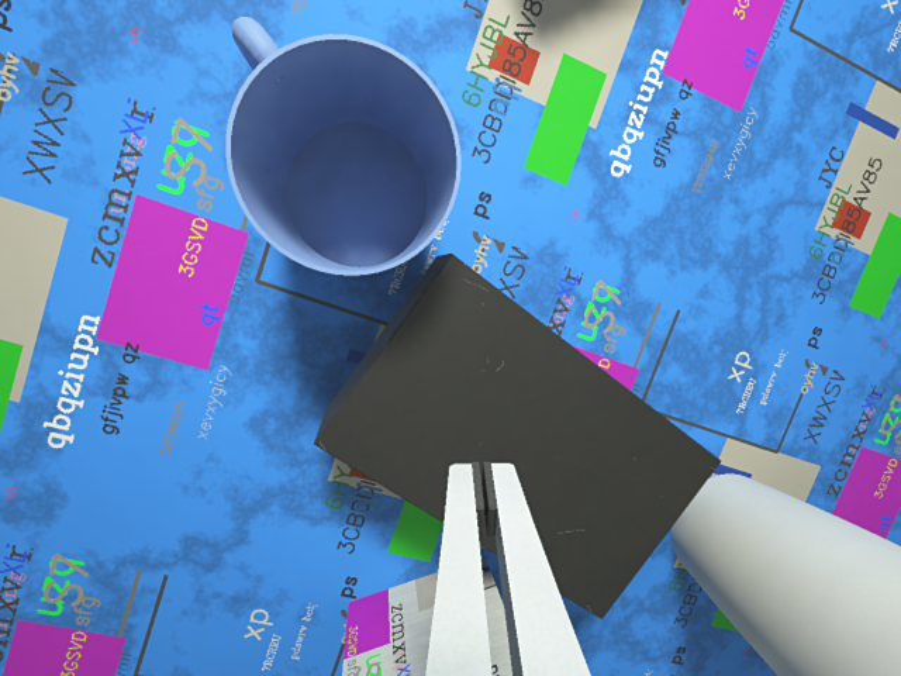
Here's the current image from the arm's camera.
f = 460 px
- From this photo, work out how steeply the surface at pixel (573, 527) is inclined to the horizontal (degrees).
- 0°.
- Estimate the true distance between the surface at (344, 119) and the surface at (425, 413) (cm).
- 14.1cm.
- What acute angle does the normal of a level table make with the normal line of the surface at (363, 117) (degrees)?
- 87°.
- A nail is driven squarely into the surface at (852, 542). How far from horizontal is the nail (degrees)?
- 3°.
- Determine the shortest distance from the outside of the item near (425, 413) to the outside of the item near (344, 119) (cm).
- 1.2cm.
